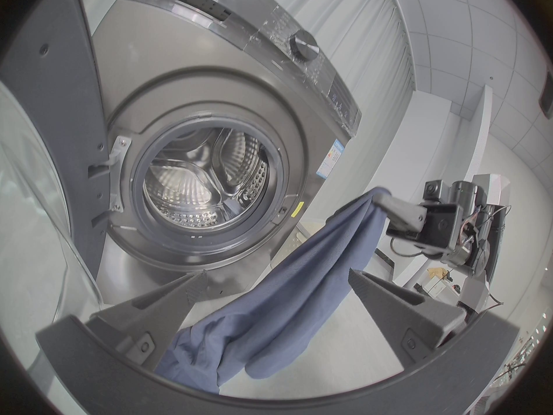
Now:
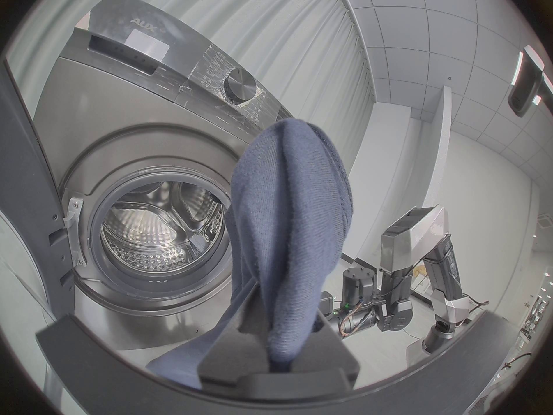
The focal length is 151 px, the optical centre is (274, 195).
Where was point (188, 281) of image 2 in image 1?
[223, 239]
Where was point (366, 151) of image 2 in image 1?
[401, 139]
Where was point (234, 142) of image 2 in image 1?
[294, 99]
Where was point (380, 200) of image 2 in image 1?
[409, 193]
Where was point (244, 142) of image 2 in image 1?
[303, 100]
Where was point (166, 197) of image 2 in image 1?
[206, 157]
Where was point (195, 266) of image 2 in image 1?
[229, 226]
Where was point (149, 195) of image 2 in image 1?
[189, 154]
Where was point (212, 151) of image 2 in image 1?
[271, 105]
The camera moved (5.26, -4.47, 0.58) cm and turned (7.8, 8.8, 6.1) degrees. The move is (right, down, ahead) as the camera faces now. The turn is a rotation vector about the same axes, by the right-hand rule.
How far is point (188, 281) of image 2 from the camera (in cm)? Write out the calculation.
In image 1: (223, 239)
Lens distortion: too large to triangulate
Estimated depth: about 34.0 cm
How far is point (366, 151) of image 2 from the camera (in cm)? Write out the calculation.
In image 1: (401, 139)
Lens distortion: too large to triangulate
Estimated depth: about 227.7 cm
